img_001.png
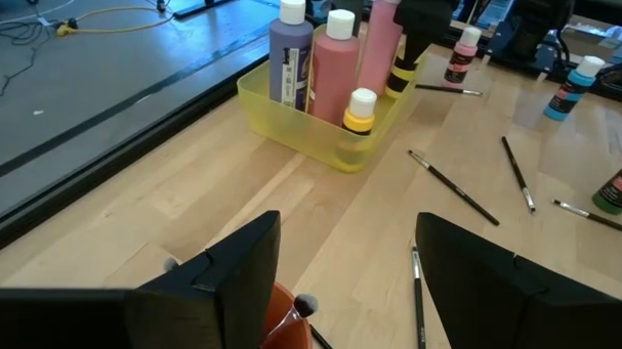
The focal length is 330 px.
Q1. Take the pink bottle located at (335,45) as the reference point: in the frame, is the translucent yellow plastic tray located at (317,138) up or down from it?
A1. down

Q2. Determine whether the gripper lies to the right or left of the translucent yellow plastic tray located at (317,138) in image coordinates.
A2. right

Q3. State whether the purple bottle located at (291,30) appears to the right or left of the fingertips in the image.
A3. left

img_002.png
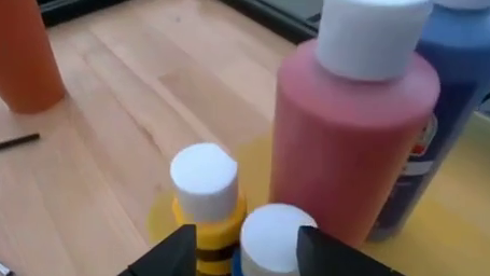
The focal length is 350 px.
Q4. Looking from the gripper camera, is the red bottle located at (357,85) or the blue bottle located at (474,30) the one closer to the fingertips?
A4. red bottle

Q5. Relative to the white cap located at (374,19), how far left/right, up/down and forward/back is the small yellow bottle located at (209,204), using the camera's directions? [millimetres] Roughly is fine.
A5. left: 42, down: 49, forward: 48

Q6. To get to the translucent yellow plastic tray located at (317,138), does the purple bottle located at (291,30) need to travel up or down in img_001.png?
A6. down

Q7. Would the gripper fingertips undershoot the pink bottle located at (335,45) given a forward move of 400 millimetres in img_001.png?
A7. no

